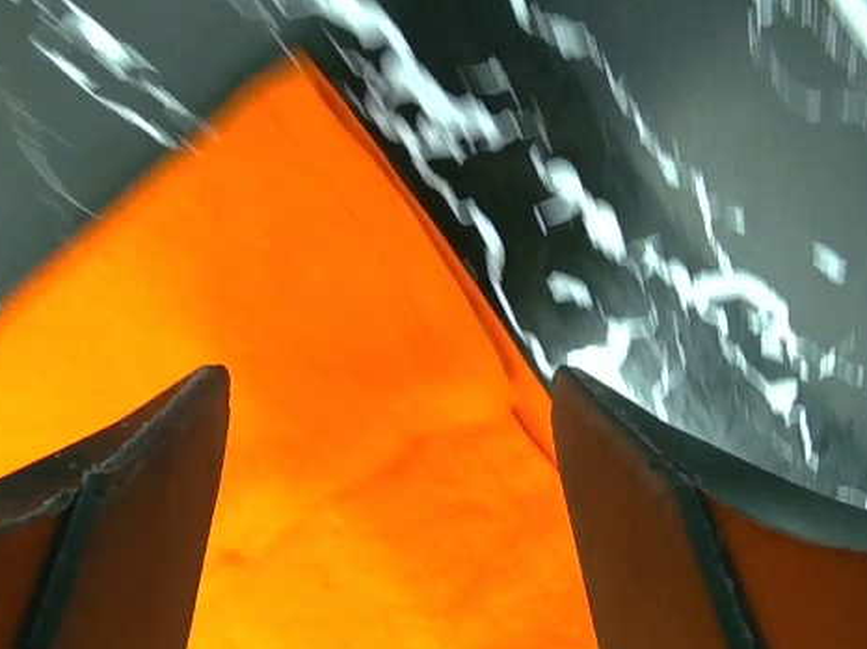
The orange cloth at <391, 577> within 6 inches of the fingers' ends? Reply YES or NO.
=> YES
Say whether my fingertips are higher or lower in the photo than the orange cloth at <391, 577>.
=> higher
